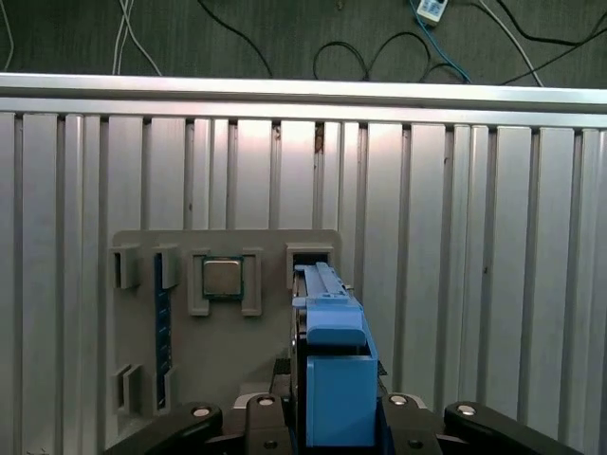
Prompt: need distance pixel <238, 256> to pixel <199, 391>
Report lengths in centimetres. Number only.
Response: 13.3

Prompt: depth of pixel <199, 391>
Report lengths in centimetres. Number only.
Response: 34.6

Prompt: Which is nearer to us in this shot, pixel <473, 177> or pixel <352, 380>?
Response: pixel <352, 380>

